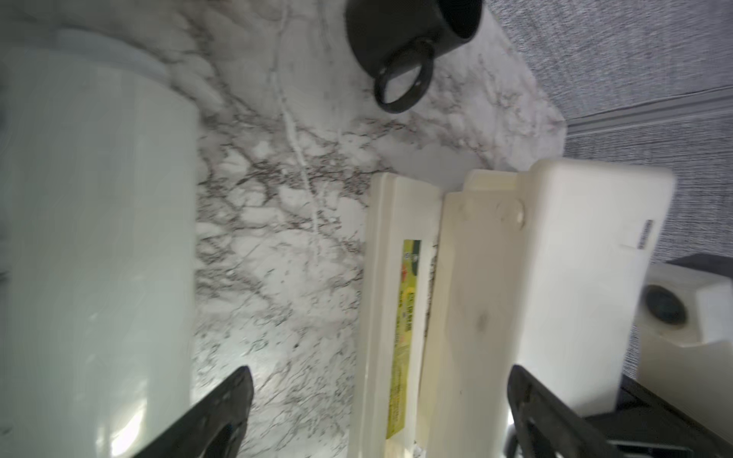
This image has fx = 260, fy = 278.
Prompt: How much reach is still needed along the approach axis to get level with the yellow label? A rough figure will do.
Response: approx. 19 centimeters

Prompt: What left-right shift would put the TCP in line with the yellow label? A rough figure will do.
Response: 4 centimeters right

